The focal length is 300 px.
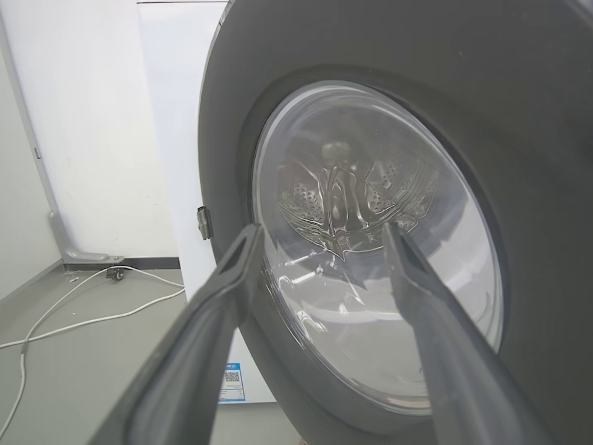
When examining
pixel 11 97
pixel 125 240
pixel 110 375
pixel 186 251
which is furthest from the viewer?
pixel 125 240

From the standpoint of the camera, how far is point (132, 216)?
118.1 centimetres

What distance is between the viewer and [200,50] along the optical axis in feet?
1.308

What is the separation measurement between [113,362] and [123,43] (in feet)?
2.982

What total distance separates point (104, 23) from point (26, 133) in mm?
442

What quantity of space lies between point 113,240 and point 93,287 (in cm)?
17.8

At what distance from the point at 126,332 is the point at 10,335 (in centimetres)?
34.2

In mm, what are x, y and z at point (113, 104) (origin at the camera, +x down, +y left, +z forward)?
(-377, 583, 1016)

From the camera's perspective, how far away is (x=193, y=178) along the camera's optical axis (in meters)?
0.468

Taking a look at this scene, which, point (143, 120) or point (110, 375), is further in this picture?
point (143, 120)

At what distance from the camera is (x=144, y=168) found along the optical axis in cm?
110.1

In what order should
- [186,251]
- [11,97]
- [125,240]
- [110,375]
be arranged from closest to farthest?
[186,251], [110,375], [11,97], [125,240]

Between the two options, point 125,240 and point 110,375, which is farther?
point 125,240

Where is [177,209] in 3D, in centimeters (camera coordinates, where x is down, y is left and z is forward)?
(-2.1, 18.1, 48.9)

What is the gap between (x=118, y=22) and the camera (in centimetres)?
91.3

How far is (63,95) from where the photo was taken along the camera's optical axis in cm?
101.0

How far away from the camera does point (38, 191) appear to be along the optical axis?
1097mm

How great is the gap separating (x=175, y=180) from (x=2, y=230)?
0.865m

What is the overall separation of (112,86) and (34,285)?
722 millimetres

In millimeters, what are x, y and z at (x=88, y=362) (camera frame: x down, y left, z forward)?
(368, 544, 853)

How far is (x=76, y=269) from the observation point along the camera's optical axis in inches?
49.88

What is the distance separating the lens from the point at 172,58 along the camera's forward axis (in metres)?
0.405
